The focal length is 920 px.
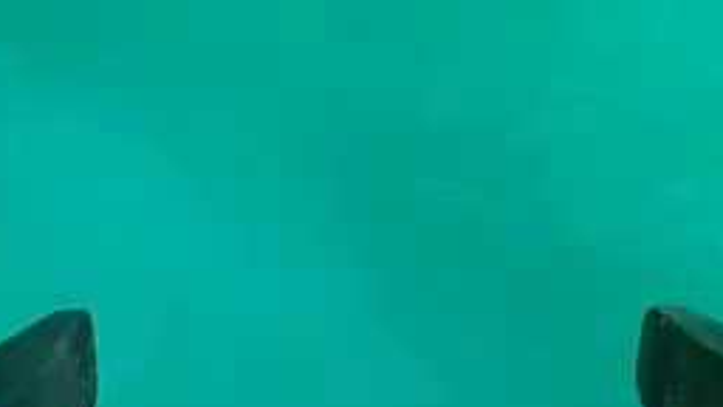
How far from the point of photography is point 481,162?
1.103 feet

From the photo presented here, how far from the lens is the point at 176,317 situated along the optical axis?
1.147 ft

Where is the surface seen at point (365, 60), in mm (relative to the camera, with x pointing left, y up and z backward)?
(-1, 55, -357)

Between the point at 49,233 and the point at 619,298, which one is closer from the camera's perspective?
the point at 619,298

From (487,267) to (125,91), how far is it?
0.552 ft

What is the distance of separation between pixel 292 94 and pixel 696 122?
0.485 ft

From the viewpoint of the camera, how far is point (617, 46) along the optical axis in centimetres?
33.5

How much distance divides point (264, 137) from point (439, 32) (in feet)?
0.258

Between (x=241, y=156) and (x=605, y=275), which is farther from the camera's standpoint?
(x=241, y=156)

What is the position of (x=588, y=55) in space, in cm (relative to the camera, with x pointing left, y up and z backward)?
(-8.1, 5.4, -33.7)

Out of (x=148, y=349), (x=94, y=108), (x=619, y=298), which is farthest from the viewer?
(x=94, y=108)

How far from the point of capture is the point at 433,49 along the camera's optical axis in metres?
0.351

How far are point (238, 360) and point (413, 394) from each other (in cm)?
6.7

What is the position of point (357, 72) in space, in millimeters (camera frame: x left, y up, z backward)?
(2, 51, -357)

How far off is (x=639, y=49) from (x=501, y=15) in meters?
0.051

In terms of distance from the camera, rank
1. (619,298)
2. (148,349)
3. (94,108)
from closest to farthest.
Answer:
1. (619,298)
2. (148,349)
3. (94,108)

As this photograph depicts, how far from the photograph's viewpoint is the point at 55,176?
1.243 feet

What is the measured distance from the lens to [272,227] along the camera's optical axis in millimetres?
349

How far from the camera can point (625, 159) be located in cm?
32.5

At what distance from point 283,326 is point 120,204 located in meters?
0.088

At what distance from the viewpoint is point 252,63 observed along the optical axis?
14.52 inches

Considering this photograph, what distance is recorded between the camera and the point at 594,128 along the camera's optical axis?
32.9cm

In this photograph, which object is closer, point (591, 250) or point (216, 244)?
point (591, 250)
